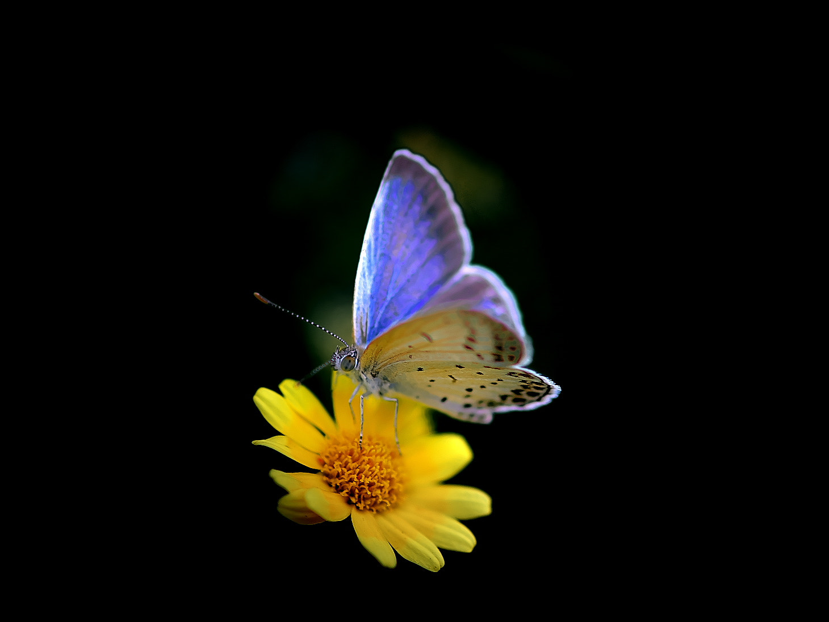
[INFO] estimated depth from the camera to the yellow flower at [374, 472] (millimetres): 46
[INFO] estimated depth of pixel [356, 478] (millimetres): 46
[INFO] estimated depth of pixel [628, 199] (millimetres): 63
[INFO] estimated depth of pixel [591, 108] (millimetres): 61
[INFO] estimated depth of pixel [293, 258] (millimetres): 54
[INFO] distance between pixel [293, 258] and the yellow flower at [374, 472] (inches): 0.7
